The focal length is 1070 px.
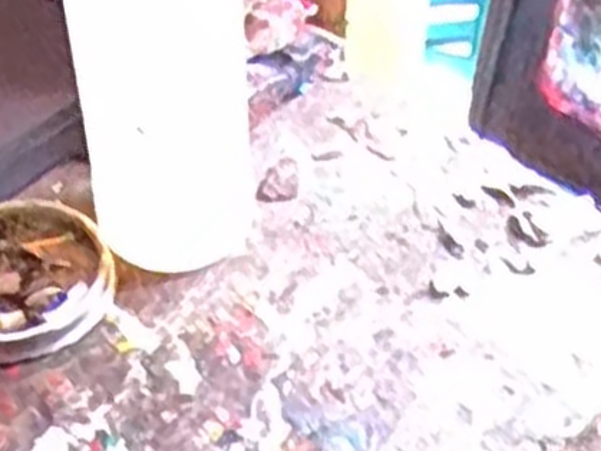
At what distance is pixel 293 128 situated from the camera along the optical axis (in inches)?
24.86

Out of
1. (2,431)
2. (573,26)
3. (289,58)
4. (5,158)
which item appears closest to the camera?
(573,26)

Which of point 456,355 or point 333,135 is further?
point 333,135

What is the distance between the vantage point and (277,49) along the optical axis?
25.17 inches

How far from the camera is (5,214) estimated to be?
561 mm

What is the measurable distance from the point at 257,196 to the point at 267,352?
10.2 cm

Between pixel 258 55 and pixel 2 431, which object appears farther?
pixel 258 55

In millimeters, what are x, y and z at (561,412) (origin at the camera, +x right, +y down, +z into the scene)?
(116, 83, 496)

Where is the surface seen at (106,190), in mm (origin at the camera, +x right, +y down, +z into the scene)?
(-99, -18, 543)

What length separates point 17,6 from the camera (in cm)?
63.4

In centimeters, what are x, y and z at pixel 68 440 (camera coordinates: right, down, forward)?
(-10.5, 9.7, 48.2)

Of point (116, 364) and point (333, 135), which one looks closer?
point (116, 364)

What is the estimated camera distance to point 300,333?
20.73 inches

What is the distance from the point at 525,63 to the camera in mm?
456

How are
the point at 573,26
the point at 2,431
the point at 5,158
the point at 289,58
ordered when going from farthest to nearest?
1. the point at 289,58
2. the point at 5,158
3. the point at 2,431
4. the point at 573,26

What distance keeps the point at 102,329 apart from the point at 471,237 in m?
0.197

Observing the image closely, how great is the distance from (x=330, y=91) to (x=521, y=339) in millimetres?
207

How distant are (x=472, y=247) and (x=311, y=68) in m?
0.161

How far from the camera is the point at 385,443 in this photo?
484 millimetres

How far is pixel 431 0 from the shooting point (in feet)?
2.583

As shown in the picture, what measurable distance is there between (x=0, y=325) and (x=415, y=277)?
0.209 m

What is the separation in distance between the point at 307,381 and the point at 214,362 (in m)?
0.045

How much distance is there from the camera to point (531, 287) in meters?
0.547
